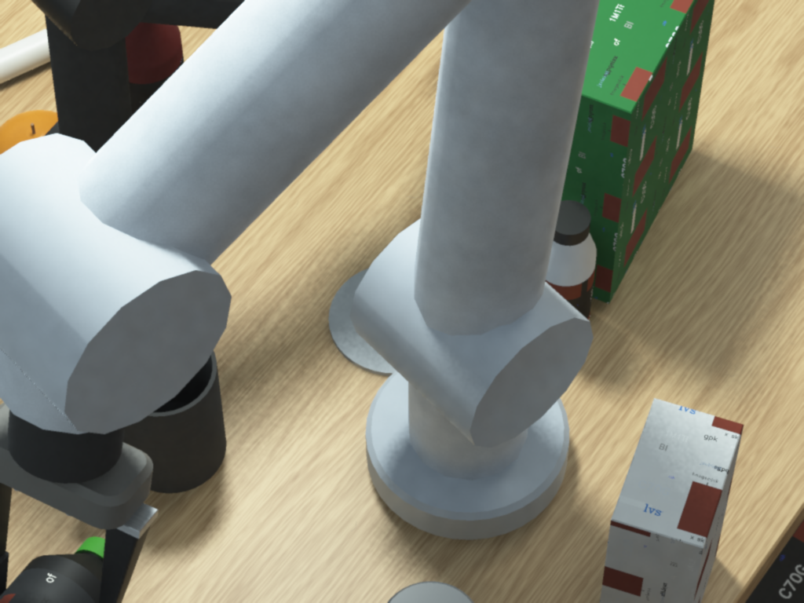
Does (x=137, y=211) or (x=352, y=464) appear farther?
(x=352, y=464)

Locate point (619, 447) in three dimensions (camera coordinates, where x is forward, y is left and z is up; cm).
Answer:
(174.4, -15.4, -10.4)

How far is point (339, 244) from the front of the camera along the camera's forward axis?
1845mm

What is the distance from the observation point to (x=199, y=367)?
1.310m

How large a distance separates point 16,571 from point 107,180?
1.693 feet

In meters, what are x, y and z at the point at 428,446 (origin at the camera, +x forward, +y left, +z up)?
(1.673, -0.018, -0.099)

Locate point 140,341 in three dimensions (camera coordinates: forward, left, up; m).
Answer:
(1.251, 0.133, -0.021)

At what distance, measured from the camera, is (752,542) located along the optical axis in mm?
1700

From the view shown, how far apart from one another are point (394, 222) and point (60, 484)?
1.846 feet

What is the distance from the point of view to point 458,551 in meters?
1.696

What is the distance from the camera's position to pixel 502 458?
1679mm

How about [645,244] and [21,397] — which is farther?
[645,244]

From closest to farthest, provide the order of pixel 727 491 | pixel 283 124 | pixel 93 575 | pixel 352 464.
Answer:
1. pixel 283 124
2. pixel 93 575
3. pixel 727 491
4. pixel 352 464

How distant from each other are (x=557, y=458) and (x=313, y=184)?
1.051 ft

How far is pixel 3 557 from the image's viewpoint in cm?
144.9

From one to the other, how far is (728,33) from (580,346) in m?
0.462

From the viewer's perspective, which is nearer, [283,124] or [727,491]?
[283,124]

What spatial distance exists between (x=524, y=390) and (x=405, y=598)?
0.512 feet

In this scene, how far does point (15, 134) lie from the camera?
1812 millimetres

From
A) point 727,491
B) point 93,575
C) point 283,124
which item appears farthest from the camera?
point 727,491

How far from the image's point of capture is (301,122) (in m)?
1.246

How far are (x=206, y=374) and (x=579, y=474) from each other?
0.272m

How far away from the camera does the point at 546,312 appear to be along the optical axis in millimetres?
1553
